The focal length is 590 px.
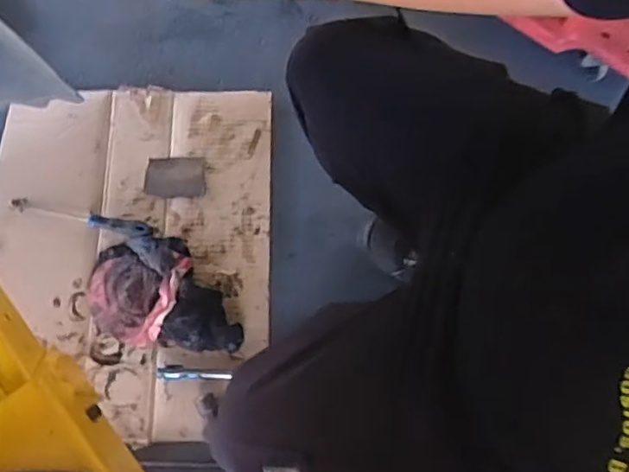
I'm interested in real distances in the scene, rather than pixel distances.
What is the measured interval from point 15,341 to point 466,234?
40.3 cm

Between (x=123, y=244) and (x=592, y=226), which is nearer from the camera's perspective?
(x=592, y=226)

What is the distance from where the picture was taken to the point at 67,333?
88.1 centimetres

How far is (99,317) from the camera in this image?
885mm

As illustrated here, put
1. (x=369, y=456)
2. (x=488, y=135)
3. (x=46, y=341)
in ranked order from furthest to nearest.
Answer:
1. (x=46, y=341)
2. (x=488, y=135)
3. (x=369, y=456)

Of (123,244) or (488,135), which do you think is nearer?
(488,135)

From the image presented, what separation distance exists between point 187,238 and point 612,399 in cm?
65.5

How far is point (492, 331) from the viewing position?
0.516 m

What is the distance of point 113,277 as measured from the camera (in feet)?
2.967

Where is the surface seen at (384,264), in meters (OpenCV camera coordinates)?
(0.109, 0.044, 0.919)

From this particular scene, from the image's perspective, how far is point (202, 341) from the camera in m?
0.855

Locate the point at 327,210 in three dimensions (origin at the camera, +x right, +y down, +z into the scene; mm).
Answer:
(21, -43, 1001)

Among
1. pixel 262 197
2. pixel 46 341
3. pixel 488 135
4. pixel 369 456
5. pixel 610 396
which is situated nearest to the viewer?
pixel 610 396

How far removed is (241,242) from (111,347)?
252 mm

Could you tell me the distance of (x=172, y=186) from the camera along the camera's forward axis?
37.40 inches

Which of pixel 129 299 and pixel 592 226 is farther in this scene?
pixel 129 299

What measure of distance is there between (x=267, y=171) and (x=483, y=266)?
0.530 meters

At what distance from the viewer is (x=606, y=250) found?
498mm

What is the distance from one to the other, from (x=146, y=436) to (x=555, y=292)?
0.613 meters

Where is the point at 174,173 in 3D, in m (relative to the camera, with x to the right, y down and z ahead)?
(-0.226, -0.102, 0.953)

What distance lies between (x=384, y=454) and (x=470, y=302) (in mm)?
158

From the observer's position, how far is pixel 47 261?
0.901 metres

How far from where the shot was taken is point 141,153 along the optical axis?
3.241 feet
